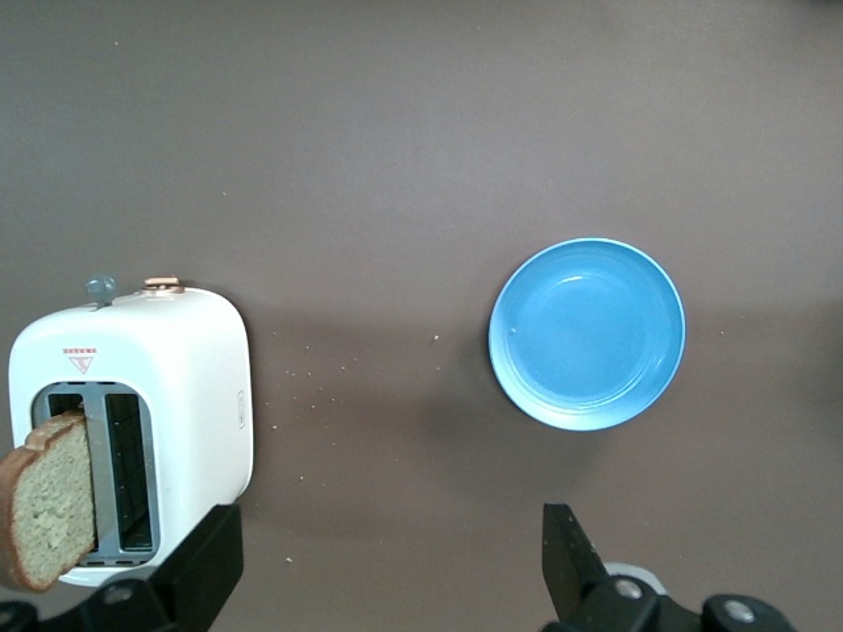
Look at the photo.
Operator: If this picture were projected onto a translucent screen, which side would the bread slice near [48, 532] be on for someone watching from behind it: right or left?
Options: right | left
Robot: right
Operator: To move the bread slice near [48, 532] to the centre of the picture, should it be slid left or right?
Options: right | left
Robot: right
